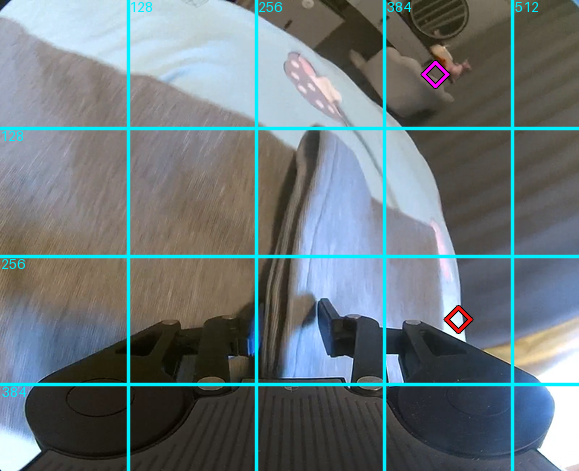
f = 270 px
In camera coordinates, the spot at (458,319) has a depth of 47 centimeters.
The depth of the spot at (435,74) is 120 centimeters.
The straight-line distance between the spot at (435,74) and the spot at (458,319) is 142 centimeters.
